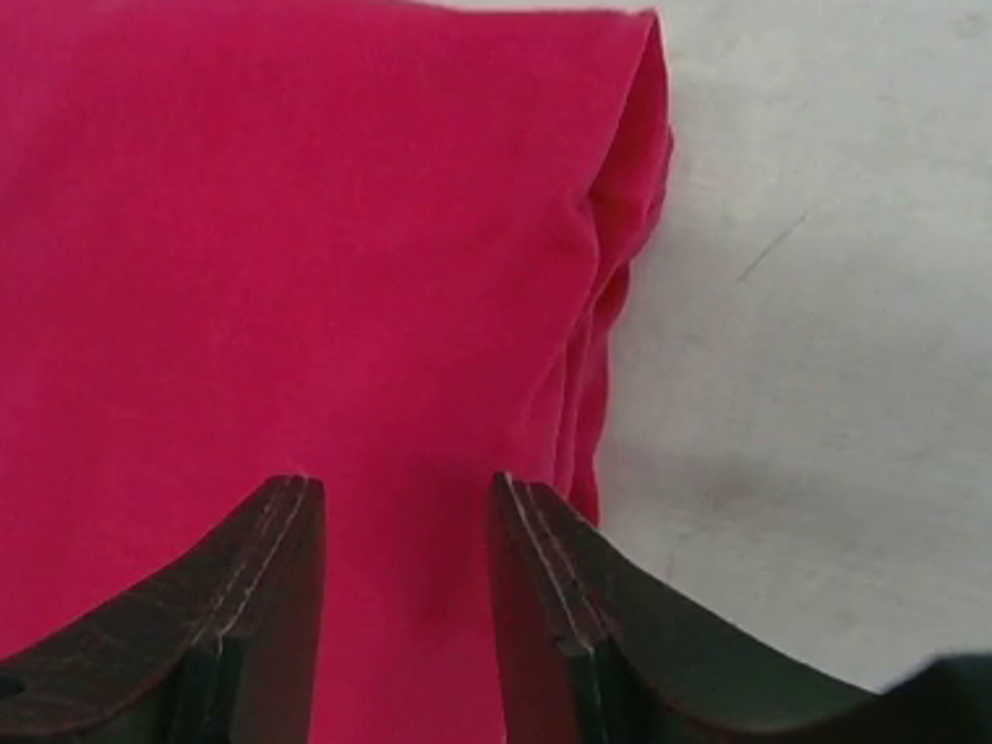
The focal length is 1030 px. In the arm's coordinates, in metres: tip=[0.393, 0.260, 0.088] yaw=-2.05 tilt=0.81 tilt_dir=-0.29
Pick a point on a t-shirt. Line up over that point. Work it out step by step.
T-shirt: at (74, 257)
Going straight down, the gripper lands at: (425, 450)
Offset right in the image ≈ -0.075 m
Offset up in the image ≈ 0.034 m
Image right, in the arm's axes = (cos(yaw), sin(yaw)) = (cos(-2.05), sin(-2.05)) = (-0.461, -0.887)
Image up, in the arm's axes = (-sin(yaw), cos(yaw)) = (0.887, -0.461)
Move = offset right * image right + offset up * image up = -0.075 * (-0.461, -0.887) + 0.034 * (0.887, -0.461) = (0.065, 0.051) m
Goal = tip + move = (0.393, 0.260) + (0.065, 0.051) = (0.458, 0.311) m
Distance to move = sqrt(0.065^2 + 0.051^2) = 0.083 m
Lined up already (within 0.02 m)? 0.083 >= 0.02, so no
